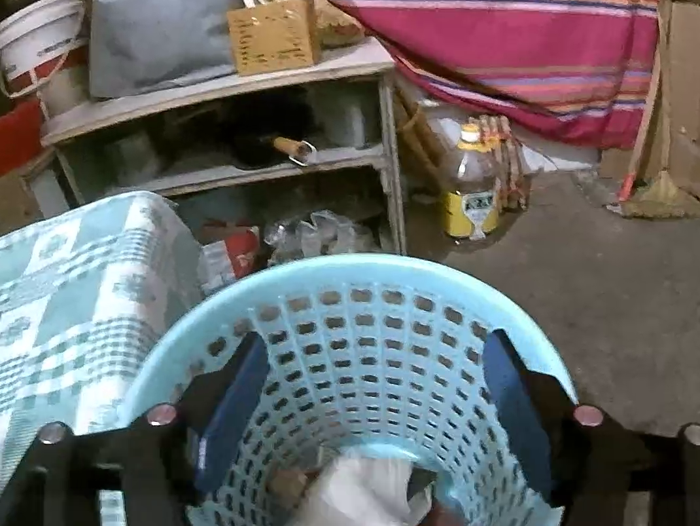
Prompt: Estimate the distance that separates the green checked cloth located at column 61, row 308 and the yellow-labelled bottle located at column 468, row 169. Roughly is fine.
Response: Approximately 91 centimetres.

Prompt: Distance from camera: which is greater, the green checked cloth or the yellow-labelled bottle located at column 468, row 169?
Response: The yellow-labelled bottle is the farther one.

Prompt: camera to the light blue perforated basket distance pls
Roughly is fine.
Response: The light blue perforated basket sits about 32 centimetres away.

Prompt: Can you estimate how wide the yellow-labelled bottle located at column 468, row 169 actually is? Roughly is fine.
Response: Just about 15 centimetres.

